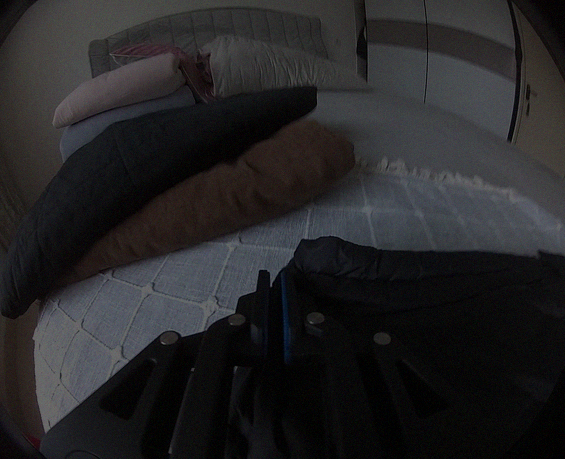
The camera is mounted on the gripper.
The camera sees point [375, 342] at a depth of 6.6cm.
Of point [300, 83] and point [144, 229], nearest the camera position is point [144, 229].
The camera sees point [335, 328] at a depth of 7.3cm.
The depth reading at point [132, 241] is 16.9cm.
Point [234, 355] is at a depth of 6.5cm.
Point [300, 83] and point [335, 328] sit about 108.6cm from each other.
